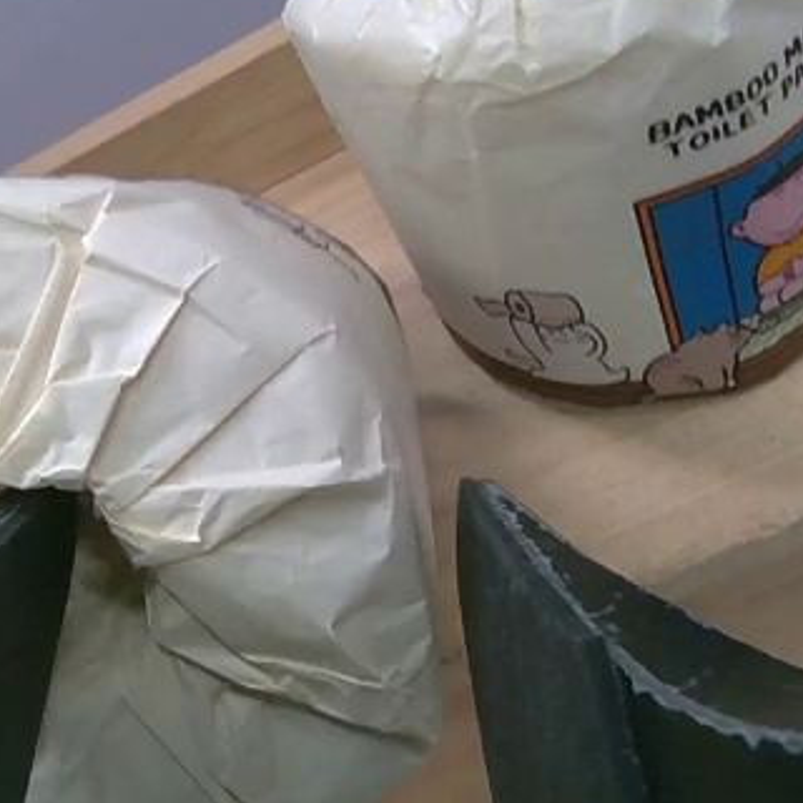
Would the NumPy slice img[:, :img.shape[1] // 2] include the cream-wrapped roll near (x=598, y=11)? Return JSON. Answer: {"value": "no"}
If the camera pans right, will the cream-wrapped roll drift toward the middle of the frame? Return JSON. Answer: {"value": "yes"}
